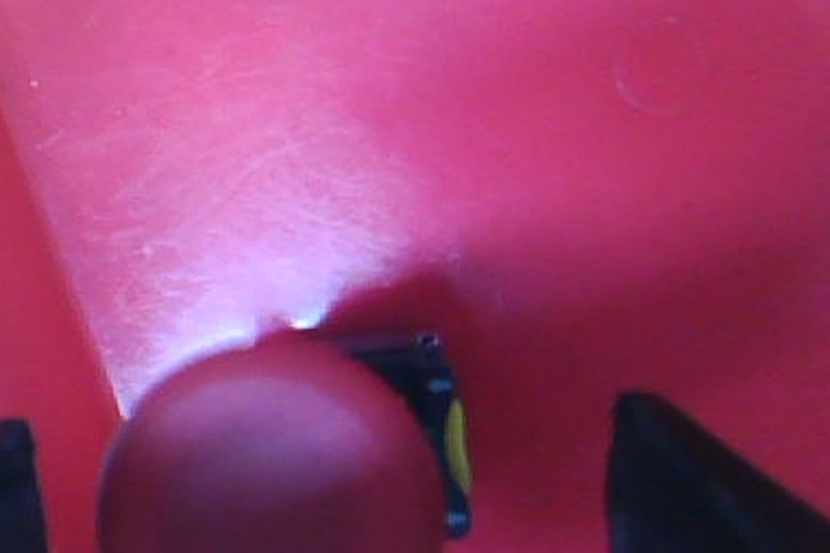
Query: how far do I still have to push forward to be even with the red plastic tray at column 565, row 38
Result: 6.9 cm.
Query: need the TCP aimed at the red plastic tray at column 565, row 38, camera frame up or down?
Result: Up.
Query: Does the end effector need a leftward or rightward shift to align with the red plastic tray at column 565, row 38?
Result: Right.
